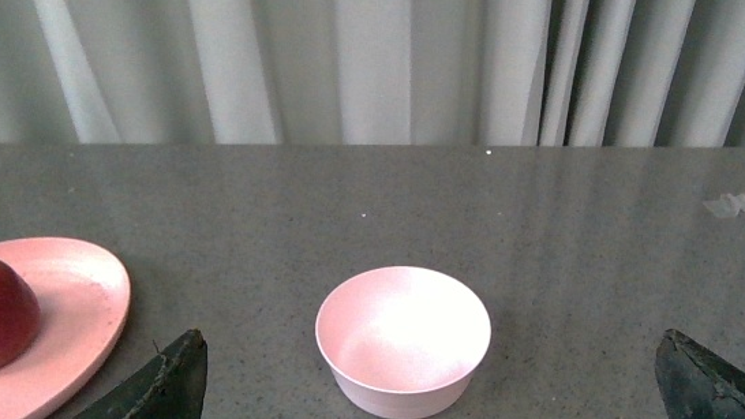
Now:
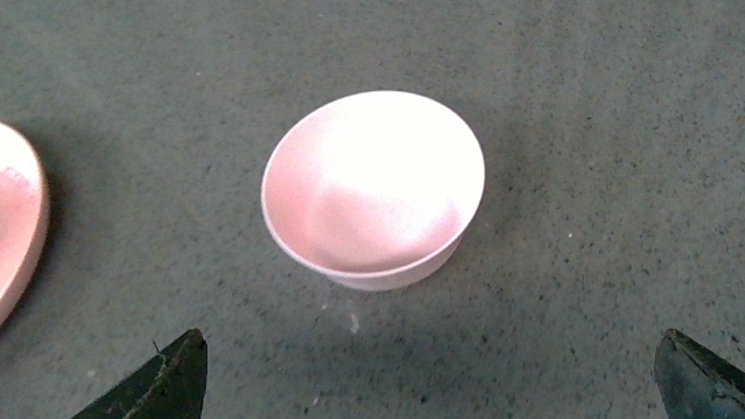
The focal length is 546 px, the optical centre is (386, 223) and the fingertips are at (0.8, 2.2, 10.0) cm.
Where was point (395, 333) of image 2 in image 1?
out of view
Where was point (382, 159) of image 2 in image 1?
[408, 319]
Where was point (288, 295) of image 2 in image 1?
[317, 416]
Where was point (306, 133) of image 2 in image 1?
[355, 286]
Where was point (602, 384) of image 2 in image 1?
out of view
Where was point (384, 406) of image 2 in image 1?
out of view
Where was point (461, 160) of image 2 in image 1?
[472, 325]
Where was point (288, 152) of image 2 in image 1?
[340, 297]
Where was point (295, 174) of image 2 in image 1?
[342, 313]
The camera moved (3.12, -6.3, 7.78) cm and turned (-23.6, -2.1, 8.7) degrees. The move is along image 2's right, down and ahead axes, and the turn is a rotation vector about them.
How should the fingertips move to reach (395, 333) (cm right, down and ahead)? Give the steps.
Same point in image 1: out of view, so can't triangulate
Estimated depth ~ 28.6 cm
Right of the camera = (x - centre x) * depth / focal length = (395 - 386) * 28.6 / 546 = 0.5 cm
Down from the camera = (y - centre y) * depth / focal length = (333 - 223) * 28.6 / 546 = 5.8 cm
Offset = (right, down, depth) - fingertips = (0.5, 5.8, 28.6) - (0.8, 2.2, 10.0) = (-0.3, 3.6, 18.6) cm
Is that point where the fingertips would close? no
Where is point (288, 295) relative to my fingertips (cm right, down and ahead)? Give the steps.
Same point in image 1: (317, 416)
Lens distortion: small
Without the rotation = (317, 416) rotated by (23.6, 2.1, -8.7) degrees = (352, 190)
Parallax in y = 190 - 295 = -105 px
Pixels from centre = 190 - 223 = -33 px
Depth = (focal length * move down - pixels from centre * move ahead) / parallax = (546 * (-6.3) - (-33) * 7.78) / (-105) = (-3439.8 - (-256.74)) / (-105) = -3183.06 / (-105) = 30.3 cm
Right of the camera = (x - centre x) * depth / focal length = (288 - 386) * 30.3 / 546 = -5.4 cm
Down from the camera = (y - centre y) * depth / focal length = (295 - 223) * 30.3 / 546 = 4.0 cm
Offset = (right, down, depth) - fingertips = (-5.4, 4.0, 30.3) - (0.8, 2.2, 10.0) = (-6.2, 1.8, 20.3) cm
Is that point where the fingertips would close? no
